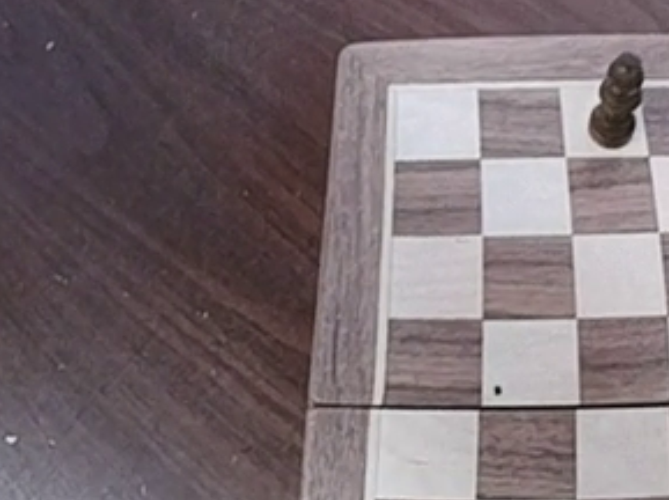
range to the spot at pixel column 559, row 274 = 25 centimeters
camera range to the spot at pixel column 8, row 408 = 29 centimeters
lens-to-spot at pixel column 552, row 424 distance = 23 centimeters
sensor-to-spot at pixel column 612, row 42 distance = 28 centimeters
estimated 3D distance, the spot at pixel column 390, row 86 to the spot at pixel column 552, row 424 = 14 centimeters
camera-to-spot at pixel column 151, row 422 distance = 28 centimeters
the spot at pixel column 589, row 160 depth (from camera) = 27 centimeters
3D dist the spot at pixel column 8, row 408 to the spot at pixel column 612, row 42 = 28 centimeters
